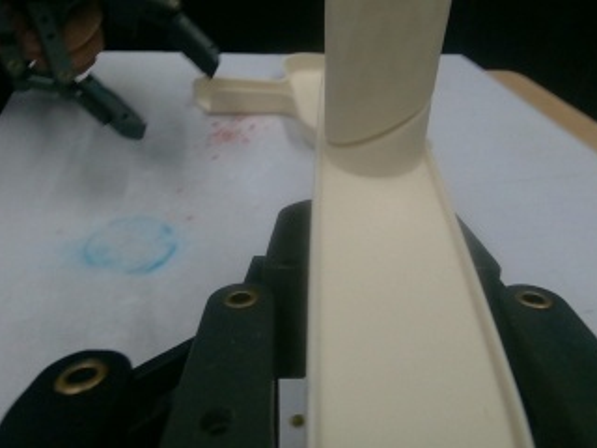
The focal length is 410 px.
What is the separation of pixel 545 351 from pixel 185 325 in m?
0.165

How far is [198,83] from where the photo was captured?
352 mm

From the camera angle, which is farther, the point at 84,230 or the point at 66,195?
the point at 66,195

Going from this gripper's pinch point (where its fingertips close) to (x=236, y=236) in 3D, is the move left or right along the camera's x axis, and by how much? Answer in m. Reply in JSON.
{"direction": "left", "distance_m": 0.054}

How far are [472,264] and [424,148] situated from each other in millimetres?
42

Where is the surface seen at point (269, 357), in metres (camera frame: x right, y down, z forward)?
(-0.004, 0.019, 0.059)

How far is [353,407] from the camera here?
59 millimetres

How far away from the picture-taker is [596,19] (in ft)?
3.411

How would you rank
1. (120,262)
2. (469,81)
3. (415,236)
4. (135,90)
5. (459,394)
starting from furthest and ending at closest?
(469,81), (135,90), (120,262), (415,236), (459,394)

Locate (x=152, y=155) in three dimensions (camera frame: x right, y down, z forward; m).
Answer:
(-0.104, -0.049, 0.299)

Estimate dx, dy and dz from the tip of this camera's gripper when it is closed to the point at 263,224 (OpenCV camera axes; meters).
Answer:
(-0.039, -0.006, 0.139)

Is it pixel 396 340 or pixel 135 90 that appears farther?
pixel 135 90

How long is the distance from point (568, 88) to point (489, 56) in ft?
0.945

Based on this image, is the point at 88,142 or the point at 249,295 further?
the point at 88,142

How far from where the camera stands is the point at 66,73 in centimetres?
23.5

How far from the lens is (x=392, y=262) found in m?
0.079

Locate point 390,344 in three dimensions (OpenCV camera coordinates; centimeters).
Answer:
(1.5, 2.0, 6.6)

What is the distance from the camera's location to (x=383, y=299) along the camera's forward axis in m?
0.073

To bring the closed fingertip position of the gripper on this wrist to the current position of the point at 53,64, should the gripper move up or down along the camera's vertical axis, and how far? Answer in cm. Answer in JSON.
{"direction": "up", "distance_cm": 9.4}

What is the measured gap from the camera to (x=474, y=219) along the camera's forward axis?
0.266 meters

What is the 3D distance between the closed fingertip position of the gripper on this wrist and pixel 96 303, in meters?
0.149

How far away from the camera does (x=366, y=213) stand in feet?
0.295

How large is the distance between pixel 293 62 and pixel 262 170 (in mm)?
180

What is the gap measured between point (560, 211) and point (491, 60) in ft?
3.362

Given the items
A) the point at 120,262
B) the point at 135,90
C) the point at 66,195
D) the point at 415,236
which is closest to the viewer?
the point at 415,236

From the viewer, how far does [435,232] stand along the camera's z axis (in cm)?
8.4

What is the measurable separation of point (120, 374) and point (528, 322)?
0.213 feet
